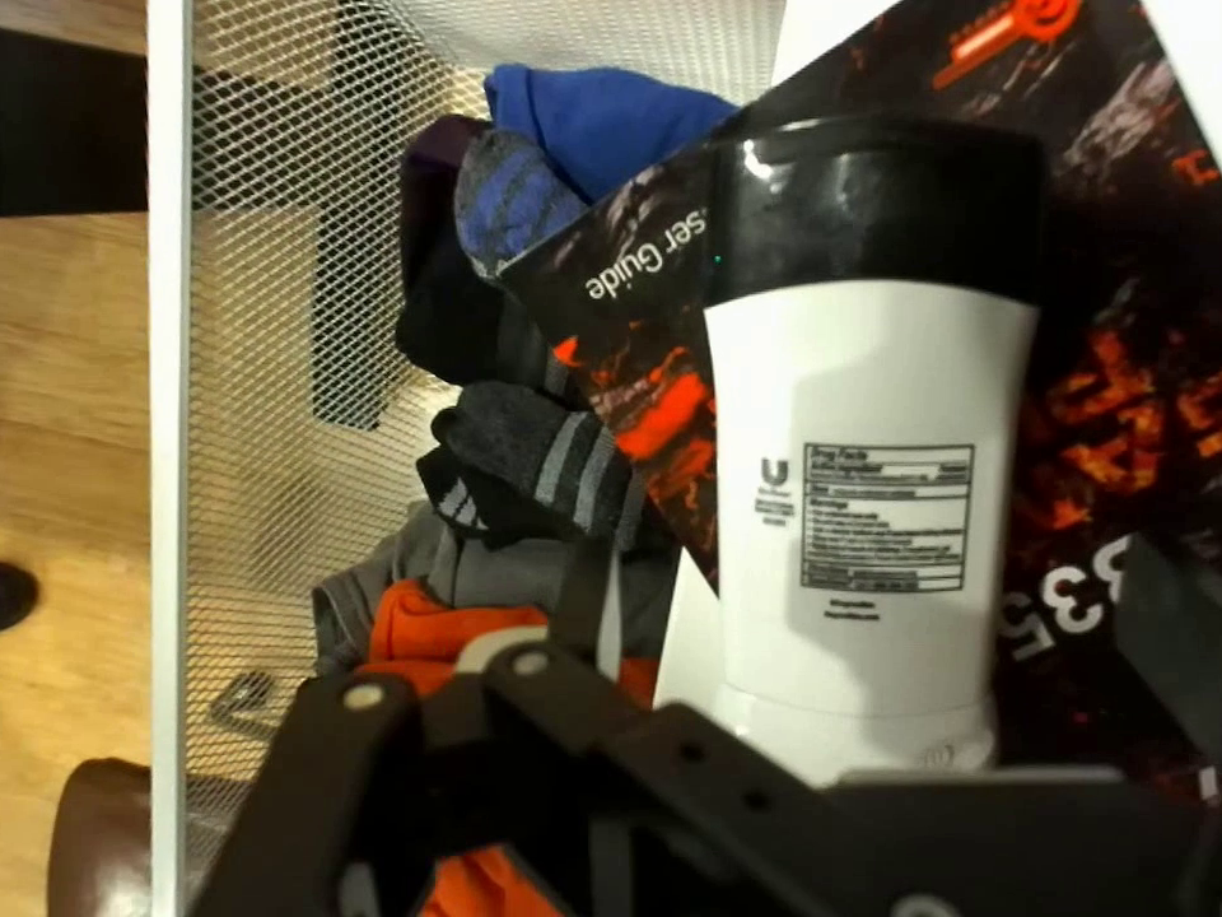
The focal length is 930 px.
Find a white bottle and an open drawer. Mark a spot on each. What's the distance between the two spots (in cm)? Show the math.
White bottle: pixel (867, 406), depth ≈ 18.8 cm
Open drawer: pixel (169, 420), depth ≈ 32.4 cm
Offset in the image plane ≈ 21.7 cm
Depth offset = 32.4 − 18.8 = 13.6 cm
Straight-line distance = √(offset in the image plane² + depth offset²) = √(21.7² + 13.6²) = 25.6 cm
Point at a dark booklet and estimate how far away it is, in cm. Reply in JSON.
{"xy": [1128, 396], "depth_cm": 20.8}
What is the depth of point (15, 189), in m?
0.549
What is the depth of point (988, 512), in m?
0.195
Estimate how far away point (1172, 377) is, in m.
0.205
